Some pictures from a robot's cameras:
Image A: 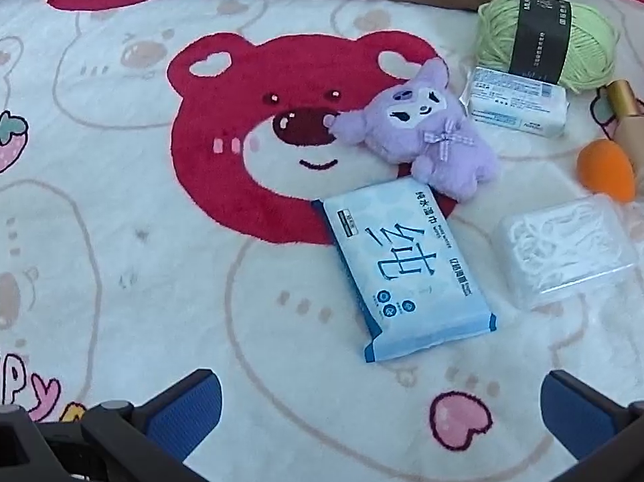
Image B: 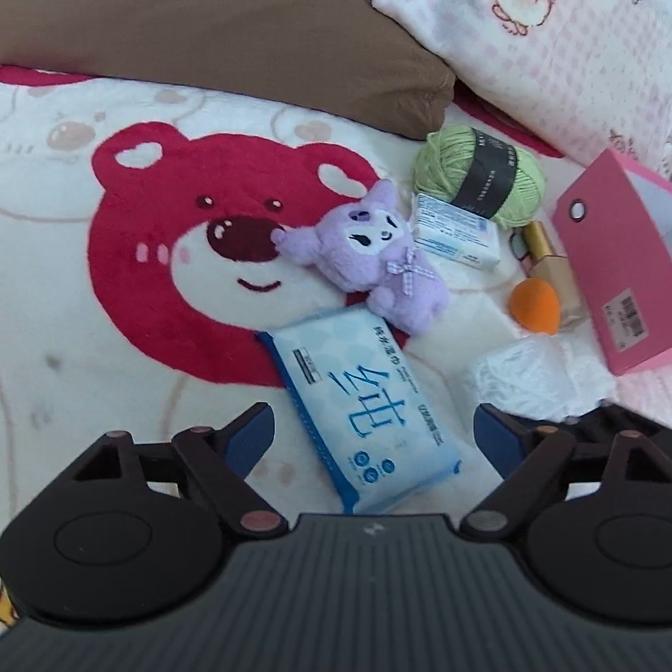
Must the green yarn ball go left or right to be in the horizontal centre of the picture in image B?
left
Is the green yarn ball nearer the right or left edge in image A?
right
